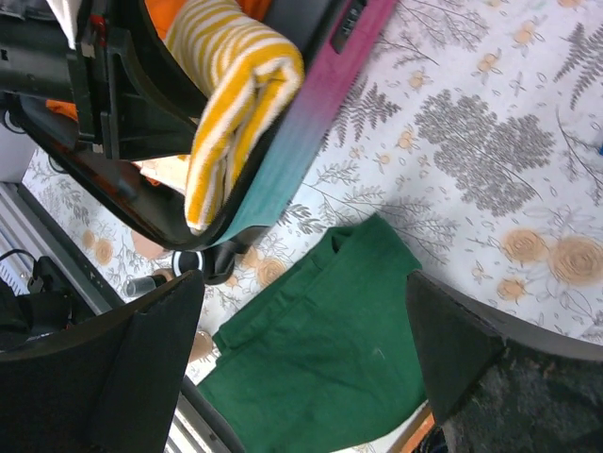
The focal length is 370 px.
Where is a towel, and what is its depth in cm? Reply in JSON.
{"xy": [317, 373], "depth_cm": 34.6}
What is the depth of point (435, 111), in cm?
35.0
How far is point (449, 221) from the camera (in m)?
0.341
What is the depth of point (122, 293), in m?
0.527
